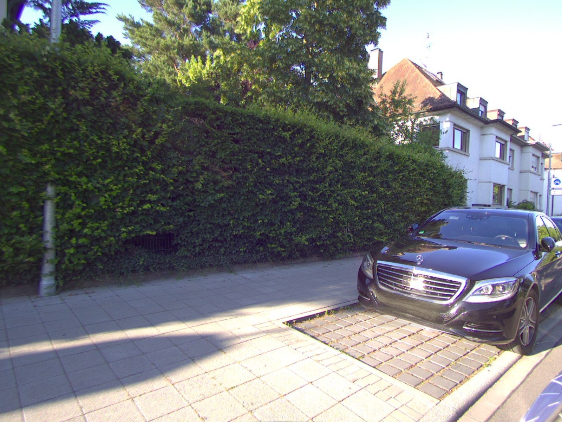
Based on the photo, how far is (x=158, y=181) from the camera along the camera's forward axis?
5413 millimetres

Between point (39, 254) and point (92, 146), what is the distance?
149 centimetres

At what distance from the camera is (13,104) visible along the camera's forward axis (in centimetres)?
410

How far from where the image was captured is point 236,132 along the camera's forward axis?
6189mm

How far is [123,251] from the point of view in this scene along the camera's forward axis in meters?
5.37

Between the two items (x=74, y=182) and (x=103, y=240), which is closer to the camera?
(x=74, y=182)

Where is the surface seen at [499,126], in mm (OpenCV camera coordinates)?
(14238, -5268, 22580)

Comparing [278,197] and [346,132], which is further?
[346,132]

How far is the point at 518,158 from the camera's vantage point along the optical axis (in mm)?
27871

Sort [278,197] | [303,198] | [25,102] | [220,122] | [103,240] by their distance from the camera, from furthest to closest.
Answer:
[303,198]
[278,197]
[220,122]
[103,240]
[25,102]

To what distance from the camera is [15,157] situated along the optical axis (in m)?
4.17

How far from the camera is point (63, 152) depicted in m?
4.54

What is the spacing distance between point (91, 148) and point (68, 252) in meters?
1.35

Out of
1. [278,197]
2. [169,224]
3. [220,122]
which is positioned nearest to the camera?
[169,224]

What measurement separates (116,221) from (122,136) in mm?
1170

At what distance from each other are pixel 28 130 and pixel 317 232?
17.9 ft

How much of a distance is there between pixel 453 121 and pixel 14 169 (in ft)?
68.1

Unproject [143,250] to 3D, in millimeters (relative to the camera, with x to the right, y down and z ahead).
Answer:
(-2169, 599, 5522)

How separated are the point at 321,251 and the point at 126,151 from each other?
4810 mm

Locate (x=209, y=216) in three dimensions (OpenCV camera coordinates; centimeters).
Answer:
(-125, 9, 607)

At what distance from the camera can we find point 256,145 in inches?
253

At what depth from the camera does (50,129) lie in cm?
445

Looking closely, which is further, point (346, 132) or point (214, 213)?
point (346, 132)
